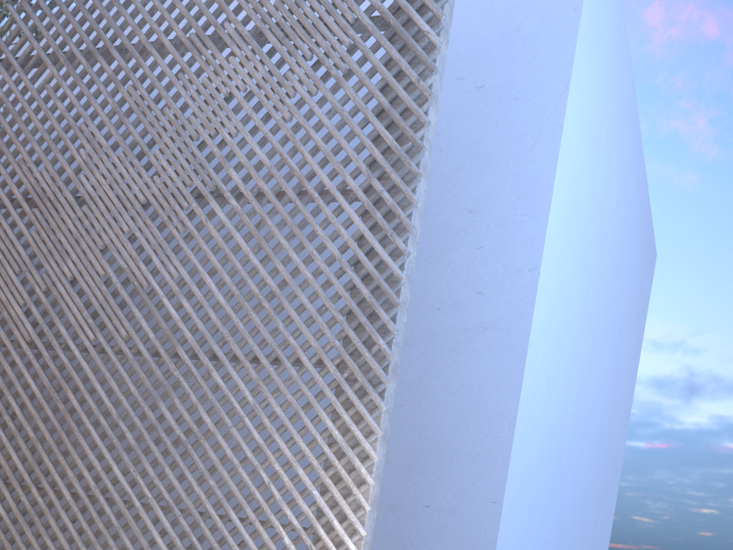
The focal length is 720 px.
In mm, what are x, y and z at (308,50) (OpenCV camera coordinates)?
(-274, -947, 3913)

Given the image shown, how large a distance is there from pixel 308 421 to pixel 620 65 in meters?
3.77

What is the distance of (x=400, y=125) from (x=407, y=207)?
13.4 inches

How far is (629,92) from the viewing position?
6284 millimetres

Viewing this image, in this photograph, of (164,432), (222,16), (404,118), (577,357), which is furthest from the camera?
(222,16)

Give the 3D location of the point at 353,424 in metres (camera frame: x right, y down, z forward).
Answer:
(-0.05, 0.62, 3.18)

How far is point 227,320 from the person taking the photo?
3.65 meters

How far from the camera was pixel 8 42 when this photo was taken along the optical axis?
472cm

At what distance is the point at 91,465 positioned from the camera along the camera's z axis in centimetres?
361

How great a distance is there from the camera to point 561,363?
484cm

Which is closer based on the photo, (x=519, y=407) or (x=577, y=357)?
(x=519, y=407)

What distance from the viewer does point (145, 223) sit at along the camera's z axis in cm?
392

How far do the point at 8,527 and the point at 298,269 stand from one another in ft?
6.70

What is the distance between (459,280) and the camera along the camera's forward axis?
4.37 m

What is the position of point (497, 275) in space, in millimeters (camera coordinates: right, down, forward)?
(721, 17, 4284)

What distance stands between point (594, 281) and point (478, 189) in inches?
63.4

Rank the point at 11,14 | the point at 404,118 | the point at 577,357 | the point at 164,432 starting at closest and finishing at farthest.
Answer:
the point at 164,432 → the point at 404,118 → the point at 11,14 → the point at 577,357

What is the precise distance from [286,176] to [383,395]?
1163 millimetres

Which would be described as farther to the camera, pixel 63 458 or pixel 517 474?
pixel 517 474

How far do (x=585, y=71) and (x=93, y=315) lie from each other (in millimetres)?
3075

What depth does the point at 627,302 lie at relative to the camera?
7.30 meters

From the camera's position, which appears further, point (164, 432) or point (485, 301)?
point (485, 301)

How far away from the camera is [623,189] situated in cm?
645
